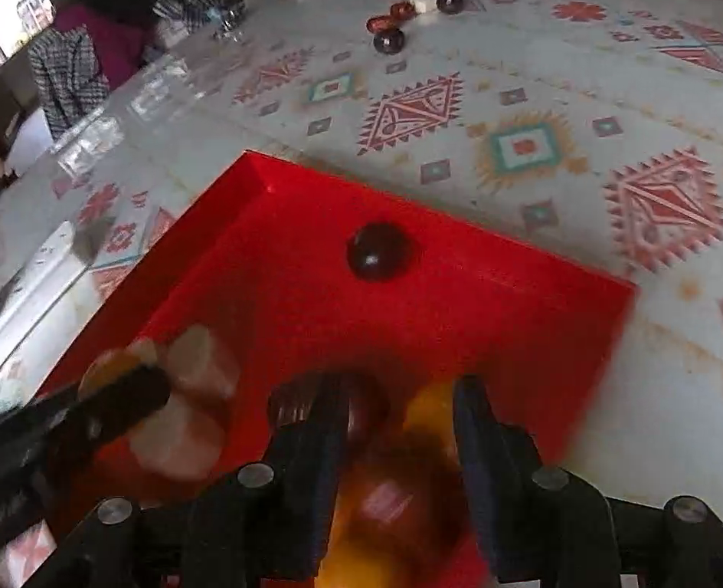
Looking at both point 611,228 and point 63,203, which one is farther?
point 63,203

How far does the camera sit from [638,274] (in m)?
0.187

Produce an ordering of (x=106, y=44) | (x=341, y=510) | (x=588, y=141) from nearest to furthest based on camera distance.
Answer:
(x=341, y=510) < (x=588, y=141) < (x=106, y=44)

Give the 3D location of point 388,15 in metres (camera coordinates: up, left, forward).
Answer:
(0.262, -0.022, 0.390)

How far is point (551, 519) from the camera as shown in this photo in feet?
0.222

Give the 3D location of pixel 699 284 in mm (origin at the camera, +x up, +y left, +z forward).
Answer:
(2, -152, 173)

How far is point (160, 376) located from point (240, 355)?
0.061 m

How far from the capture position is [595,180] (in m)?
0.225

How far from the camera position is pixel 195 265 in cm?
27.3

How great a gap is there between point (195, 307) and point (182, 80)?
371 millimetres

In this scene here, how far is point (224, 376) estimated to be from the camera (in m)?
0.203

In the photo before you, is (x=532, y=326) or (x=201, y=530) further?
(x=532, y=326)

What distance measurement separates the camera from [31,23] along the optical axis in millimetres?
3147

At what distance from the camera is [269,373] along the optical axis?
215mm

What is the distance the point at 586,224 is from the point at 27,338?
1.303 ft

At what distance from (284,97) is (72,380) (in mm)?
280

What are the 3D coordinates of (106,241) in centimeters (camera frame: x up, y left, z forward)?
(3.9, 20.5, 33.7)

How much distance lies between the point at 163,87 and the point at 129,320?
38.5cm

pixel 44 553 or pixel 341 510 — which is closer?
pixel 341 510

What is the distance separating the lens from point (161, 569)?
6.3 cm

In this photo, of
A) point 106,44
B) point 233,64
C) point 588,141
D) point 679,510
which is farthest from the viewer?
point 106,44

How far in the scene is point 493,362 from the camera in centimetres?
18.5

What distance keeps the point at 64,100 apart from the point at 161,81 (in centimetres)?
51.3
